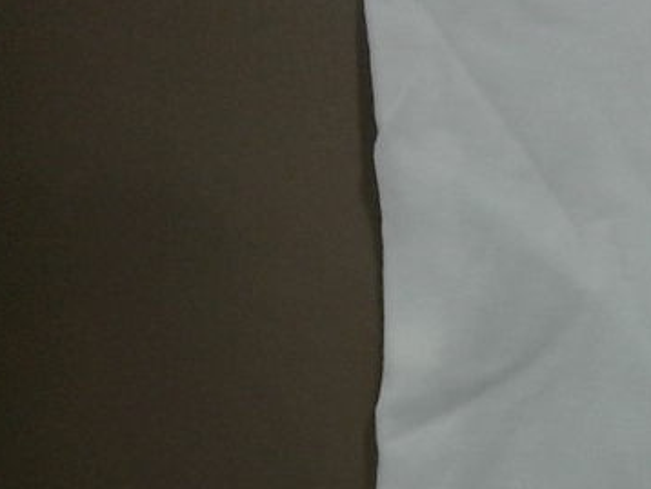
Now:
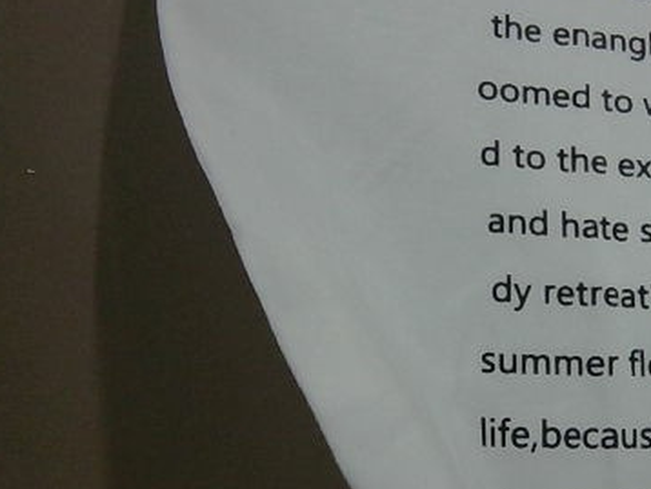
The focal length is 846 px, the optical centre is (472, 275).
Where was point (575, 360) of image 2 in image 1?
out of view
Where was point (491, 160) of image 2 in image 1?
out of view
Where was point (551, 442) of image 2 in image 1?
out of view
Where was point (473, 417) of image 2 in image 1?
out of view
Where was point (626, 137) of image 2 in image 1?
out of view
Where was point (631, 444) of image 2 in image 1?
out of view
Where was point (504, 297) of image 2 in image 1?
out of view
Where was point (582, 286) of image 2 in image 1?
out of view
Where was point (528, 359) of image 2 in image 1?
out of view
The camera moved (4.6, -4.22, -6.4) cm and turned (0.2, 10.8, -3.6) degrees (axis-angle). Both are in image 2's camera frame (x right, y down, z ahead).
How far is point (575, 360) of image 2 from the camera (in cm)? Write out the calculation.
Same point in image 1: out of view, so can't triangulate
Depth by eye ≈ 26.9 cm
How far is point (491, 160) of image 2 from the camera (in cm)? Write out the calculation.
Same point in image 1: out of view, so can't triangulate
Depth by eye ≈ 27.5 cm
